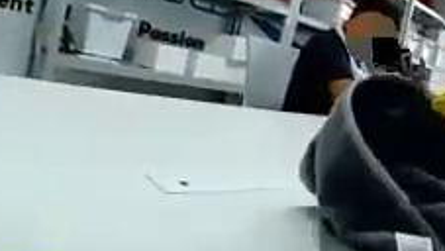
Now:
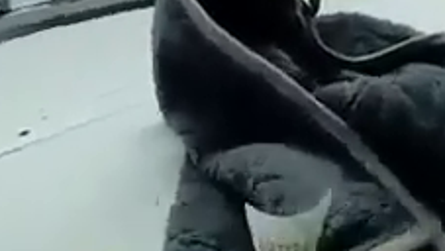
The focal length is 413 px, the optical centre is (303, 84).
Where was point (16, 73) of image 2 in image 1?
[139, 127]
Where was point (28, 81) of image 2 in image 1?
[156, 139]
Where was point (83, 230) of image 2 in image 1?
out of view
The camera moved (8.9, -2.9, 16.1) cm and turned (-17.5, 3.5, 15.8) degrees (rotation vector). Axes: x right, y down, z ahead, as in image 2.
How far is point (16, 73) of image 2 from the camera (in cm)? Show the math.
In image 1: (139, 127)
Lens distortion: too large to triangulate
Depth ~ 47.0 cm
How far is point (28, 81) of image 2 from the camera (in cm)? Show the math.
In image 1: (156, 139)
Lens distortion: too large to triangulate
Depth ~ 43.4 cm
